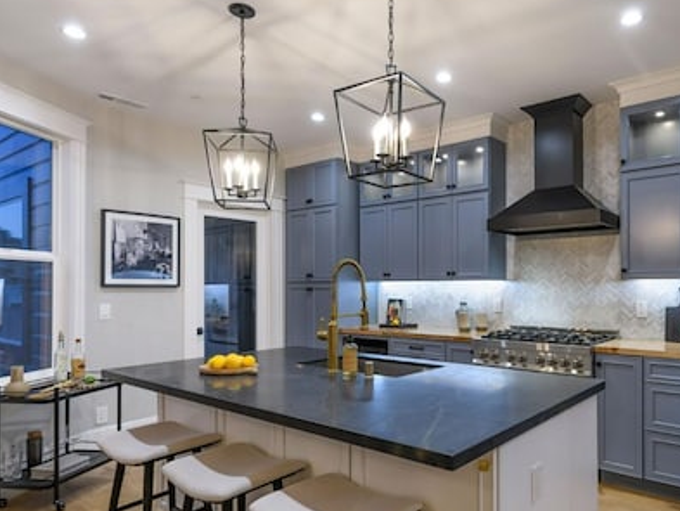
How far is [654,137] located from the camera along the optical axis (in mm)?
3869

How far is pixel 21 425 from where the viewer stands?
11.7 feet

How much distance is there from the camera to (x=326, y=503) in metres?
1.66

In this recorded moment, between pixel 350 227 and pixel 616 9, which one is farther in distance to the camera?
pixel 350 227

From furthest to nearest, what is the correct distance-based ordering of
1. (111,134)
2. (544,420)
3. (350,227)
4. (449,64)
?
(350,227)
(111,134)
(449,64)
(544,420)

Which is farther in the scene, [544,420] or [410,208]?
[410,208]

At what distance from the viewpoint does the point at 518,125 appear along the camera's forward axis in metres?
4.72

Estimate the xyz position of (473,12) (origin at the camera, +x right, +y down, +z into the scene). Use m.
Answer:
(0.74, -1.32, 2.89)

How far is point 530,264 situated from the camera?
4.59 metres

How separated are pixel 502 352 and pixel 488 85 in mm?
2025

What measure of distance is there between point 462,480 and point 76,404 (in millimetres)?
3460

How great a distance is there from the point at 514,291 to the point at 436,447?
356 centimetres

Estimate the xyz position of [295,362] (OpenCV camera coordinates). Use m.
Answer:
(-0.26, 0.63, 2.93)

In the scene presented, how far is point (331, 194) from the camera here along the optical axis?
5432mm

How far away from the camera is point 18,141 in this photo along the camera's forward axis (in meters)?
3.83

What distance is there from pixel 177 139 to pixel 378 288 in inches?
99.0

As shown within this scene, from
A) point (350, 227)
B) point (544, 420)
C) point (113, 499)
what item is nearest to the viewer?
point (544, 420)

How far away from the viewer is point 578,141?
420cm

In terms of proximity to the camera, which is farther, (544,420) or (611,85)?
(611,85)

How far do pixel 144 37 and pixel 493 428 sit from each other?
3.00 meters

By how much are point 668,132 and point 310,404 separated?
139 inches

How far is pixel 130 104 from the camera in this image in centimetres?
438

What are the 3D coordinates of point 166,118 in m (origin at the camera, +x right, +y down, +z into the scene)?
(-1.55, -1.21, 4.76)
